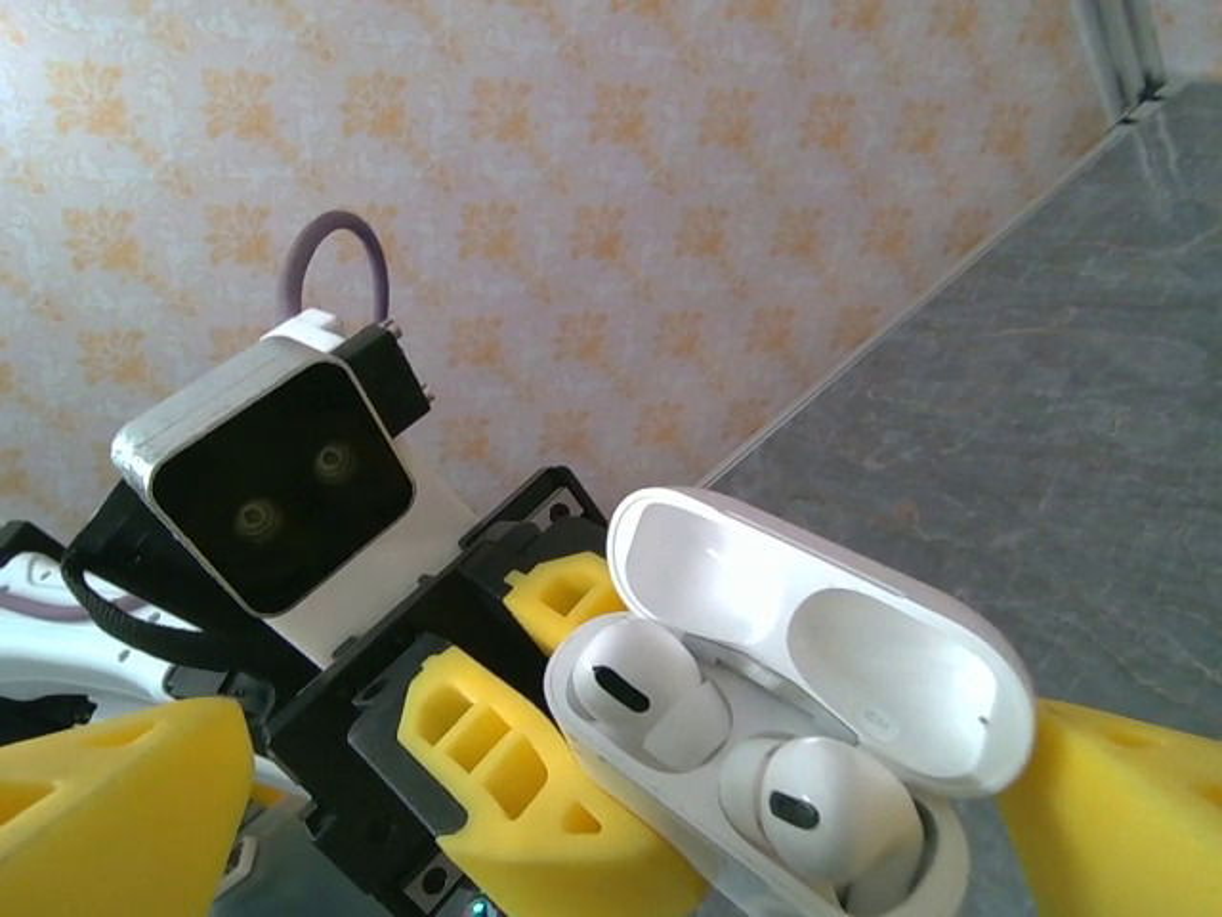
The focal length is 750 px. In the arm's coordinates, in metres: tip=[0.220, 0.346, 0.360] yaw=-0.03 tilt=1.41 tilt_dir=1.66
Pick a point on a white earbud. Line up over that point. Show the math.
White earbud: pixel (638, 682)
Spot straight below the gripper: (627, 737)
Gap right in the image ≈ 0.004 m
Gap up in the image ≈ 0.005 m
Image right, in the arm's axes = (cos(yaw), sin(yaw)) = (cos(-0.03), sin(-0.03)) = (1.000, -0.030)
Image up, in the arm's axes = (-sin(yaw), cos(yaw)) = (0.030, 1.000)
Move = gap right × image right + gap up × image up = 0.004 × (1.000, -0.030) + 0.005 × (0.030, 1.000) = (0.004, 0.005) m
Target = tip + move = (0.220, 0.346) + (0.004, 0.005) = (0.224, 0.351) m
Distance to move = √(0.004² + 0.005²) = 0.006 m
Lined up before moving (within 0.02 m)? 0.006 < 0.02, so yes
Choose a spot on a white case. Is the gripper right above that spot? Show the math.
White case: pixel (881, 663)
Spot straight below the gripper: (627, 737)
Gap right in the image ≈ 0.032 m
Gap up in the image ≈ 0.003 m
Image right, in the arm's axes = (cos(yaw), sin(yaw)) = (cos(-0.03), sin(-0.03)) = (1.000, -0.030)
Image up, in the arm's axes = (-sin(yaw), cos(yaw)) = (0.030, 1.000)
Move = gap right × image right + gap up × image up = 0.032 × (1.000, -0.030) + 0.003 × (0.030, 1.000) = (0.032, 0.002) m
Target = tip + move = (0.220, 0.346) + (0.032, 0.002) = (0.252, 0.348) m
Distance to move = √(0.032² + 0.002²) = 0.032 m
Lined up (within 0.02 m)? 0.032 ≥ 0.02, so no
